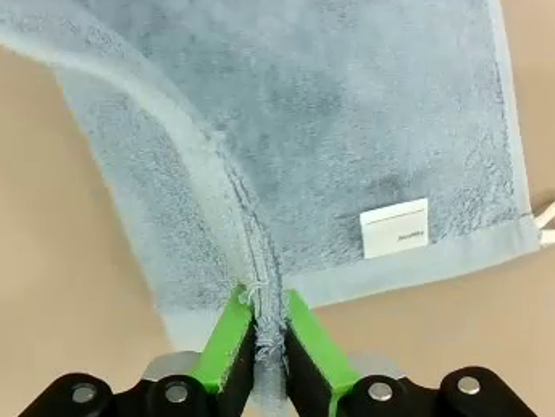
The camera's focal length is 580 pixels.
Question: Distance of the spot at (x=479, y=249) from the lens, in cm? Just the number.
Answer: 28.1

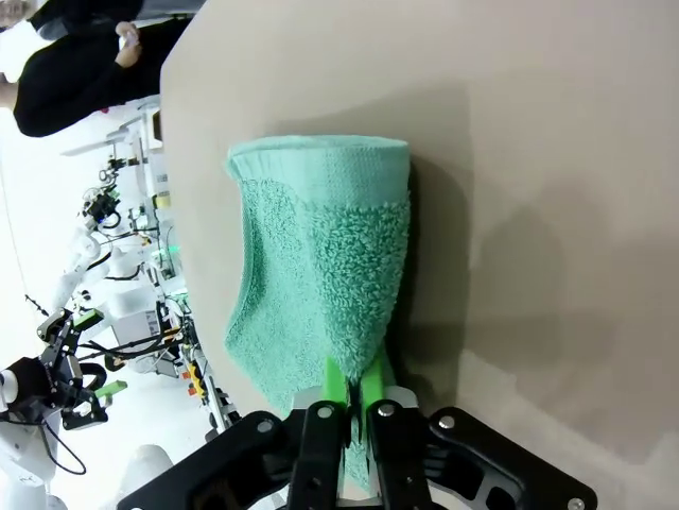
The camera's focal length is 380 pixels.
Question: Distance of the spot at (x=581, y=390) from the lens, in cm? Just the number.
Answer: 10.3

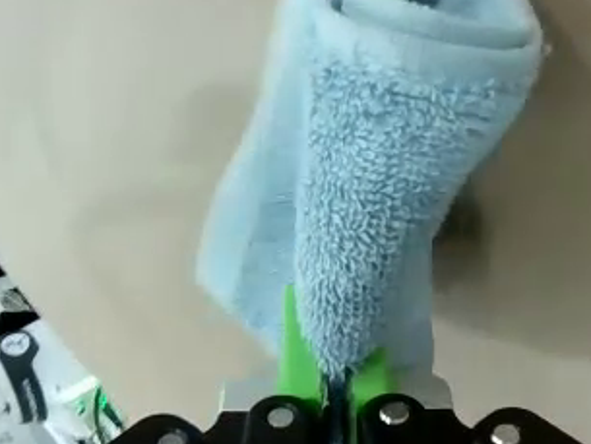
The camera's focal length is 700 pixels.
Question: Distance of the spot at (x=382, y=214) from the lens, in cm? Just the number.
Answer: 11.9

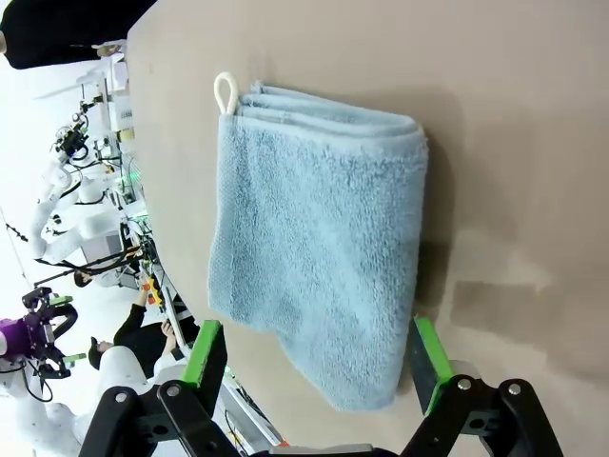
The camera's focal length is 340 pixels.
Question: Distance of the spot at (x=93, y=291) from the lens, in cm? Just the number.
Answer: 367.1

